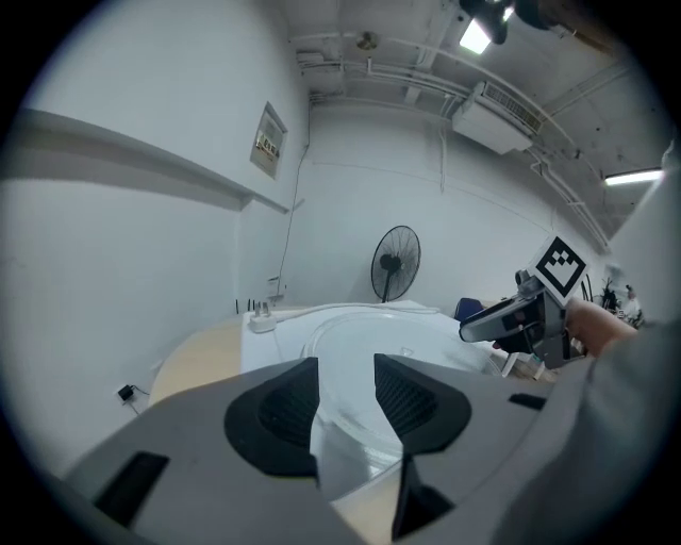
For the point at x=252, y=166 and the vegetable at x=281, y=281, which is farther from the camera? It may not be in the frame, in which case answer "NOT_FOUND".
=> NOT_FOUND
